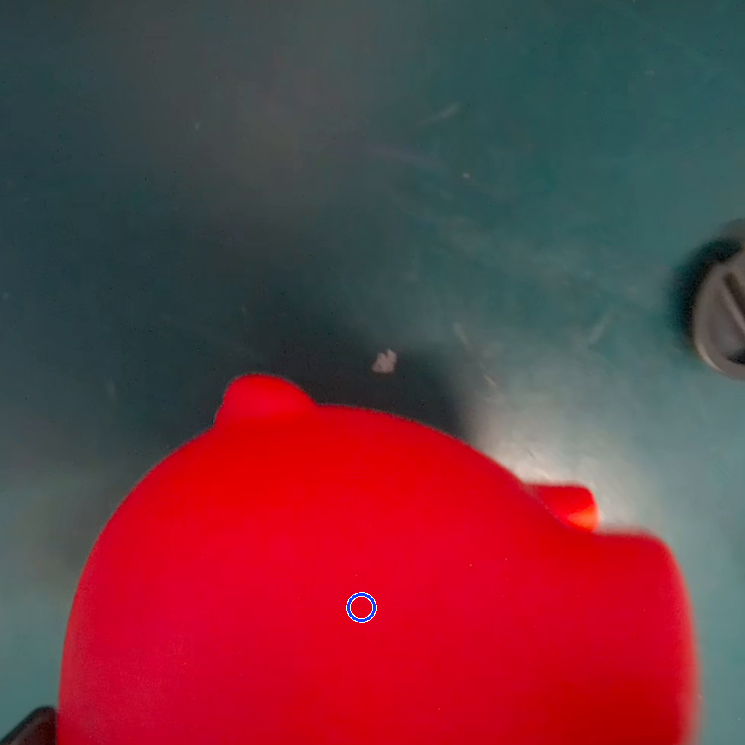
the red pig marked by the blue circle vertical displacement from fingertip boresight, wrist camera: up 2.9 cm
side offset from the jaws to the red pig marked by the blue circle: right 0.7 cm
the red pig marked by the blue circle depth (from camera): 7.4 cm
